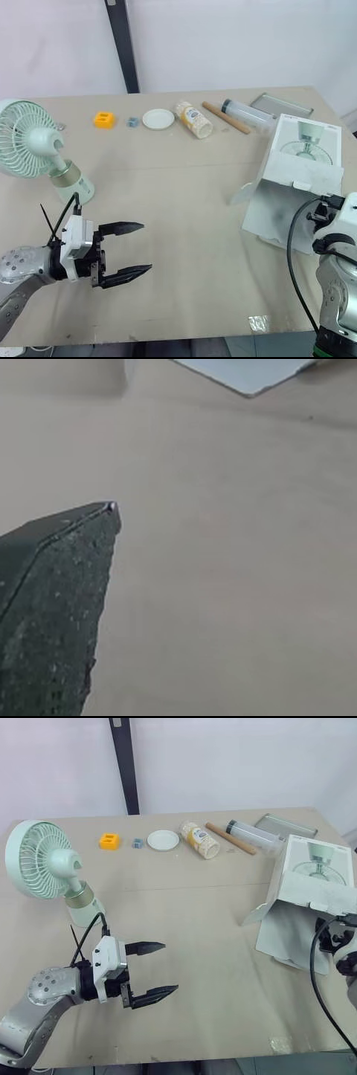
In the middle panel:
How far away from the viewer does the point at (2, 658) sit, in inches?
About 2.7in.

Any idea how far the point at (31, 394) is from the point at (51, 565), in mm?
About 259mm.

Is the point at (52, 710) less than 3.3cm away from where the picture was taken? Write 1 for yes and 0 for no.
0

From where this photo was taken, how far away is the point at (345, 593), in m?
About 0.211m.

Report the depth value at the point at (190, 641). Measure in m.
About 0.201m.

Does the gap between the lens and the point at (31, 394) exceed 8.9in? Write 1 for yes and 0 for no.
1

